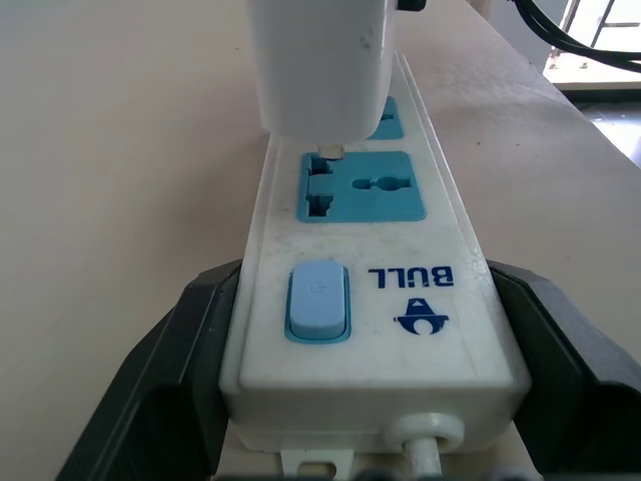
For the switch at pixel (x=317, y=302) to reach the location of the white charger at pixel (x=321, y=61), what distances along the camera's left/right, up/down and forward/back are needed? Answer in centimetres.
right 0.1 centimetres / up 4.4 centimetres / back 1.1 centimetres
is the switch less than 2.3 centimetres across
yes
